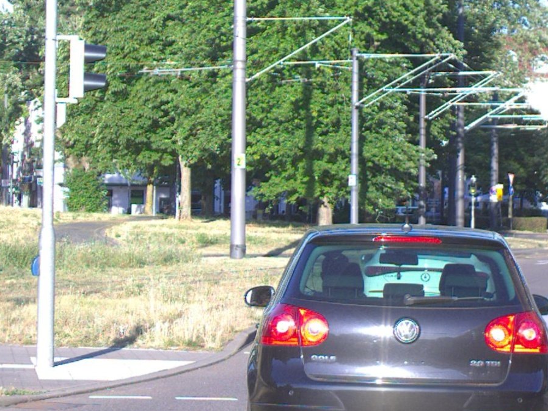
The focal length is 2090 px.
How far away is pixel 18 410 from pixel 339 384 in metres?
5.44

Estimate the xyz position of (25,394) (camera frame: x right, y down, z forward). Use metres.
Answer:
(-1.94, 1.47, 16.33)

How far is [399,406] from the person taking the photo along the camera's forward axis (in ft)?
34.9

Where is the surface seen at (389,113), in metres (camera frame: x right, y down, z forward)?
(4.29, -3.41, 77.80)

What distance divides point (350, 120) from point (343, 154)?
152cm

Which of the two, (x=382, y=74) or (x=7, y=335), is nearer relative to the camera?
(x=7, y=335)

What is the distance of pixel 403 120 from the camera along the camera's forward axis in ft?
257

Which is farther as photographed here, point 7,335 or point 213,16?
point 213,16

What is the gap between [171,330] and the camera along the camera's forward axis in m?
23.8

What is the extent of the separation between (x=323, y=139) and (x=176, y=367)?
5872 centimetres

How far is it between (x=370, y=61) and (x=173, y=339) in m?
54.7

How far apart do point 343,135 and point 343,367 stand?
68.8 metres

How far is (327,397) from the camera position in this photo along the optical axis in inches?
419

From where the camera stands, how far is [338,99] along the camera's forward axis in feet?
256

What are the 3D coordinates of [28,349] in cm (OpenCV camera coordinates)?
(-256, 149, 2176)

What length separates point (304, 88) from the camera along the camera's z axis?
259 feet

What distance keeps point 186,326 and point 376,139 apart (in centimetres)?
5422

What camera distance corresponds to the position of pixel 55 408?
1576 centimetres

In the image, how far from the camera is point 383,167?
261 feet

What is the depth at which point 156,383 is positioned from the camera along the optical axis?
18.2 meters
